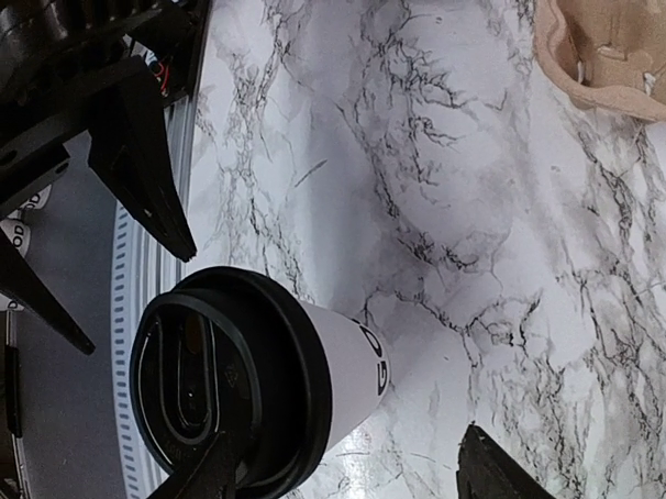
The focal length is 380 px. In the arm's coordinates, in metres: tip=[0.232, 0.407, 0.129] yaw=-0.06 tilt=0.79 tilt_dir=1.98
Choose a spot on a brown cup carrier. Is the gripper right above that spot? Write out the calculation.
Brown cup carrier: pixel (621, 55)
Going straight down, the gripper lands at: (431, 398)
Offset right in the picture ~ 0.149 m
Offset up in the picture ~ 0.196 m
Picture right, in the arm's axes = (cos(yaw), sin(yaw)) = (cos(-0.06), sin(-0.06)) = (0.998, -0.060)
Picture up, in the arm's axes = (-sin(yaw), cos(yaw)) = (0.060, 0.998)
Move = offset right * picture right + offset up * picture up = 0.149 * (0.998, -0.060) + 0.196 * (0.060, 0.998) = (0.160, 0.187) m
Goal = tip + move = (0.232, 0.407) + (0.160, 0.187) = (0.392, 0.594) m
Distance to move = sqrt(0.160**2 + 0.187**2) = 0.246 m
Lined up (within 0.02 m)? 0.246 >= 0.02, so no
